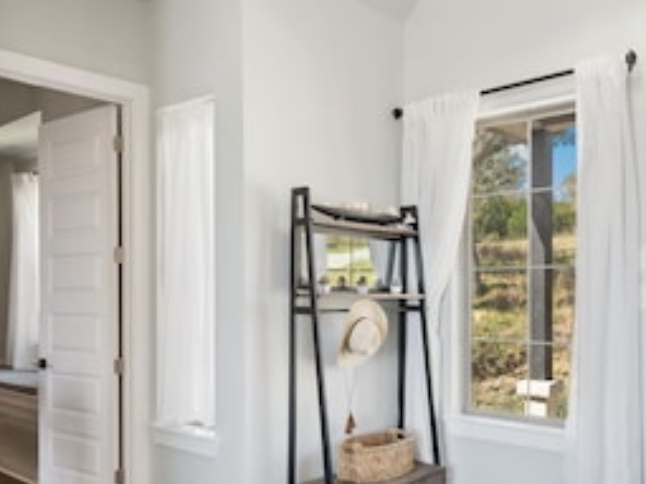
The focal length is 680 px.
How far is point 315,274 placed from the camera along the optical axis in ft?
10.3

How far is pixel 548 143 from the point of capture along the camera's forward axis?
3.28 metres

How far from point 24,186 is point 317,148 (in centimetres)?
334

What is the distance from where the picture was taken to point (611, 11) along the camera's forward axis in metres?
2.92

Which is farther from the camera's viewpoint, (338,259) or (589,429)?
(338,259)

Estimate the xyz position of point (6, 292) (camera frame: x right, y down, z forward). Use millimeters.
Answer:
(-2535, 437, 6002)

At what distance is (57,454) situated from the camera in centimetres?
400

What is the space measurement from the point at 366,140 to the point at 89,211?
4.94ft

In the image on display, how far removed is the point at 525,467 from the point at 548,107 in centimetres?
176

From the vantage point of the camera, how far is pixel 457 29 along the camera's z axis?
3570mm

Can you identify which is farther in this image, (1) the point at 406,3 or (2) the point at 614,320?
(1) the point at 406,3

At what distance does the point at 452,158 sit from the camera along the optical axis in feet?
11.2

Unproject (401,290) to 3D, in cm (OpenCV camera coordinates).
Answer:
(44, 26, 355)

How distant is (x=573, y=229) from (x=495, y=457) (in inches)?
47.4

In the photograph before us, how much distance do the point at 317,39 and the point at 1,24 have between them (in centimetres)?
139

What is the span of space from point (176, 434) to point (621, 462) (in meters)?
2.11

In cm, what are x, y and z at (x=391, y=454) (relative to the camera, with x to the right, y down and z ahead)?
(34, 102, 317)

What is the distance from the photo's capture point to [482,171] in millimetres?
3532

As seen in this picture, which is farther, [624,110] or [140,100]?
[140,100]

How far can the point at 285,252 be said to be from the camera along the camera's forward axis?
10.8 feet

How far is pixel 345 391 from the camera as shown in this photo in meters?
3.42
